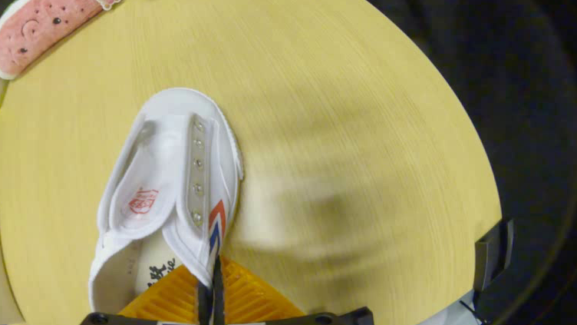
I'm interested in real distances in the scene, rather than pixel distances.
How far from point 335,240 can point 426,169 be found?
0.115 meters

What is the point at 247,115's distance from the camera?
21.9 centimetres

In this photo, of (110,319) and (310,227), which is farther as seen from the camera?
(310,227)

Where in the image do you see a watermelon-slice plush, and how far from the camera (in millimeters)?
(46, 22), 185 millimeters

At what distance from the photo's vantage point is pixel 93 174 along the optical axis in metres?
0.203

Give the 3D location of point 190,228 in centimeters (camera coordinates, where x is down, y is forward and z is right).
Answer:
(4.1, 12.0, -5.0)

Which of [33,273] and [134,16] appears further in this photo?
[134,16]

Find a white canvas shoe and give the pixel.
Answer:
(169, 177)

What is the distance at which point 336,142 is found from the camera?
0.214m

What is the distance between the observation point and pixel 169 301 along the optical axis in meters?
0.084

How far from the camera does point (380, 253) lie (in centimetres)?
19.1

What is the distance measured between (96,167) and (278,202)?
0.641 feet

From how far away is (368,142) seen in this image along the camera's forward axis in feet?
0.705

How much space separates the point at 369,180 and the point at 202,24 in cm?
27.8

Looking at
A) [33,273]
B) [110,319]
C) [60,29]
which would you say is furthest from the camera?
[60,29]

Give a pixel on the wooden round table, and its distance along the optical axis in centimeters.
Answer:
(334, 84), 22.9 centimeters

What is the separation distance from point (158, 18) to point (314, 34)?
8.72 inches

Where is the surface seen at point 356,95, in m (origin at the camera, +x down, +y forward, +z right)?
(-0.071, 0.226, 0.069)

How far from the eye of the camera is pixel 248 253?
0.619 feet

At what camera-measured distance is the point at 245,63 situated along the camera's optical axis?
0.767 ft
